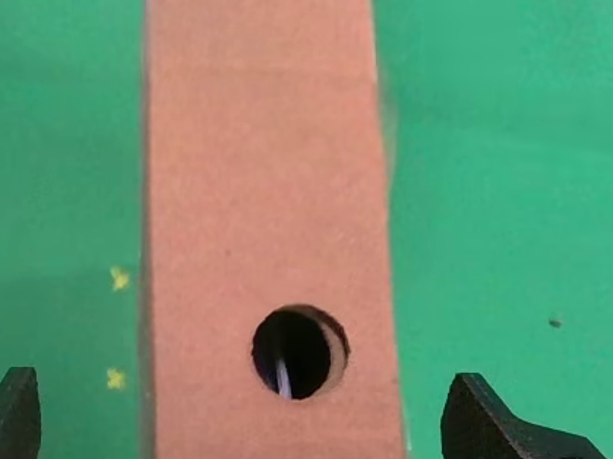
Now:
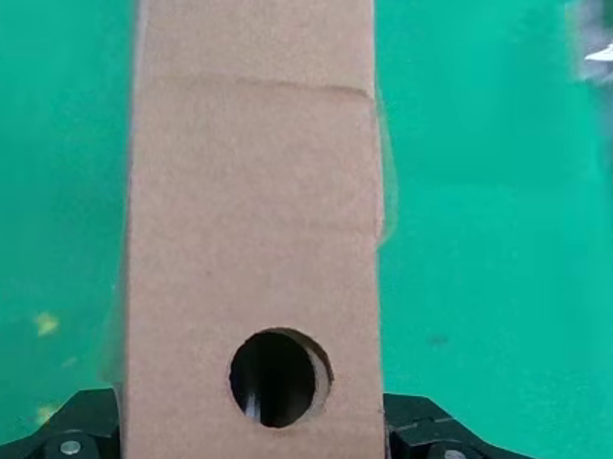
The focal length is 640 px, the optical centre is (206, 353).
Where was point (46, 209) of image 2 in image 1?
[122, 151]
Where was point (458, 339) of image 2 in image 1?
[574, 324]
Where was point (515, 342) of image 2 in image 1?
out of view
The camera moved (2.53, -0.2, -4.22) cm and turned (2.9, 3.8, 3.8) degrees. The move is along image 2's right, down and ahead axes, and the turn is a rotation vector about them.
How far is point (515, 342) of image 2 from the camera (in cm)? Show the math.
In image 1: out of view, so can't triangulate
Depth ≈ 48.1 cm
